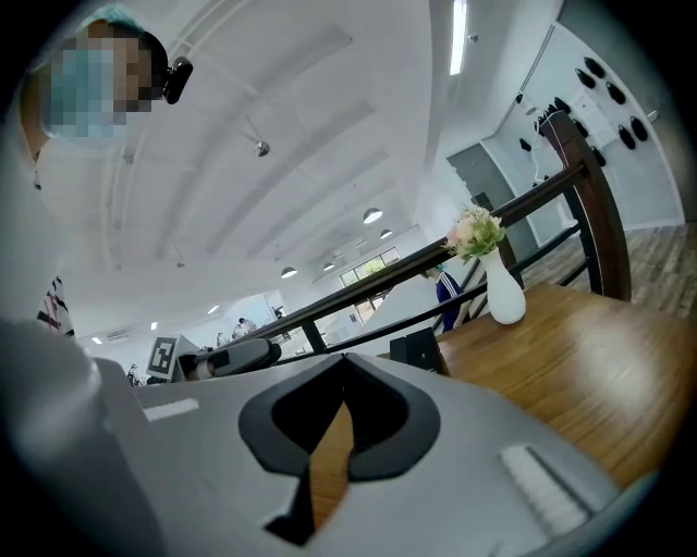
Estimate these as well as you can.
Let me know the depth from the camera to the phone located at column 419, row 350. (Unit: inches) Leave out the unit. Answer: 16.5
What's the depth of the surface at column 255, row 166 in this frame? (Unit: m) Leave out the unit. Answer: 2.754
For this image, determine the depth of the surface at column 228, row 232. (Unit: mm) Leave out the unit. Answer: 4111
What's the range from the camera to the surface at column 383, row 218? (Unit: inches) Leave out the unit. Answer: 223.0
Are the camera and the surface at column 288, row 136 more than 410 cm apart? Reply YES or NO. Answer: NO
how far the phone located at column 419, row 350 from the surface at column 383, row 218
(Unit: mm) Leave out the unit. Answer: 5819
